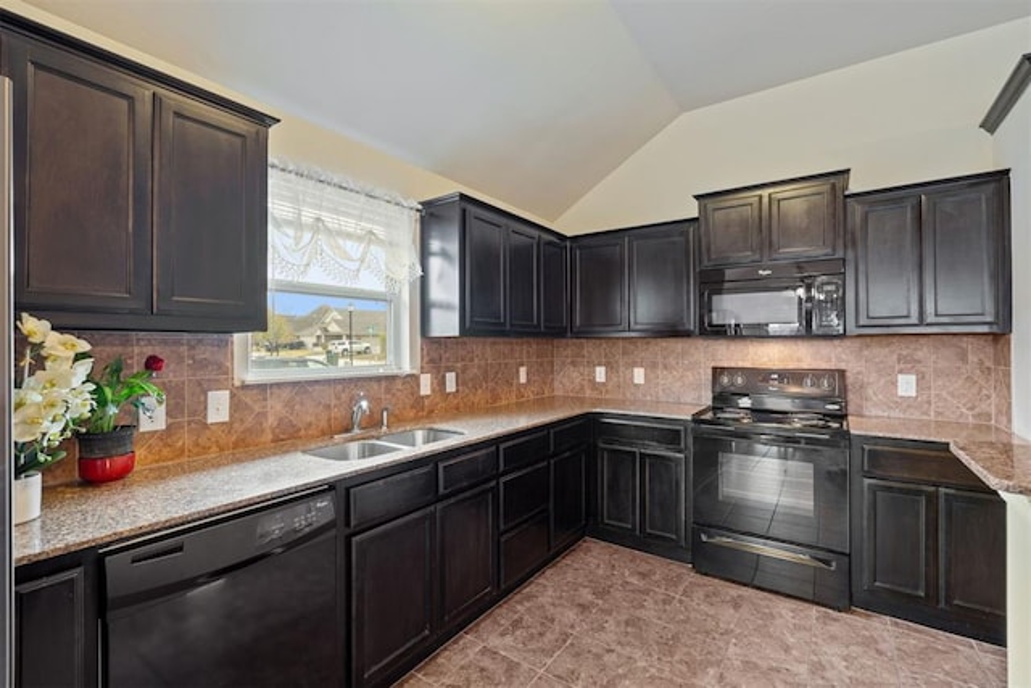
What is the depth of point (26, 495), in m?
1.283
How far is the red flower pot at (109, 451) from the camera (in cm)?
160.7
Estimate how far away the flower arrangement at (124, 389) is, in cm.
161.9
